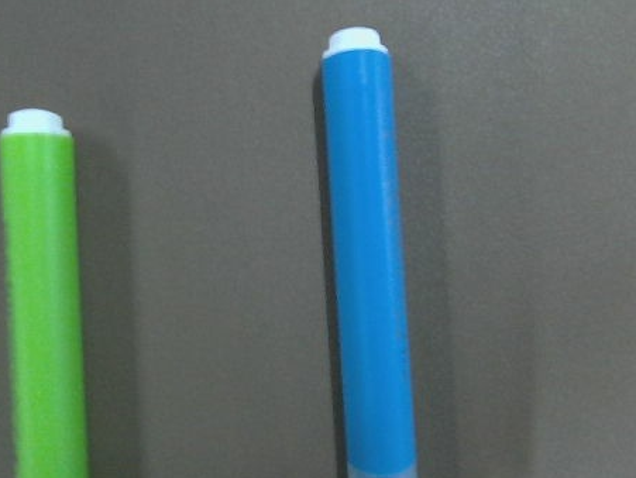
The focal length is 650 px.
Query: Let me know the depth of the surface at 292,85. Give it in centimeters. Just the number.
Result: 15.0
Query: Tell me the distance from the viewpoint to the surface at 554,30. Give it in centimeters. Just the number.
Result: 15.0
Query: What distance is the surface at 344,358 from the camera at (centimeters)? Just the number.
Result: 13.9
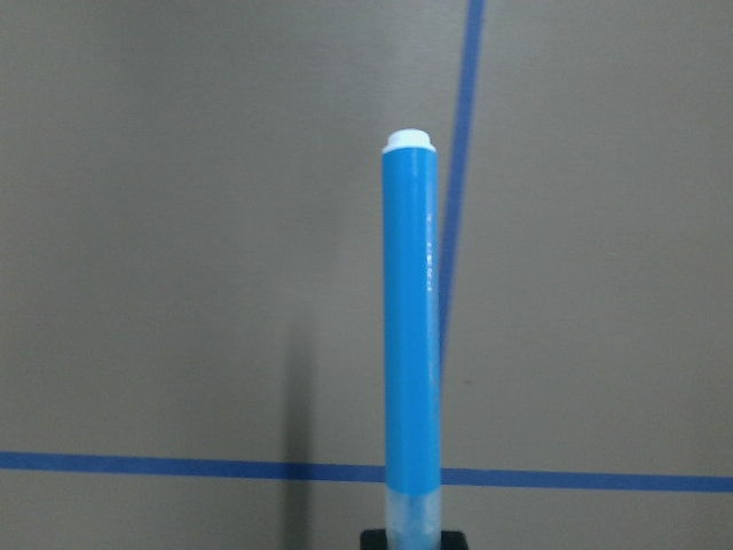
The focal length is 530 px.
Query: Let me know the depth of the surface at 48,364. Give it in centimeters. Just the number.
Result: 29.7
Query: Tell me the distance from the viewpoint to the surface at 726,306. Give it in centimeters. Just the number.
Result: 35.2
Query: What distance is the surface at 186,422 from the camera at (centimeters)? Just the number.
Result: 30.9
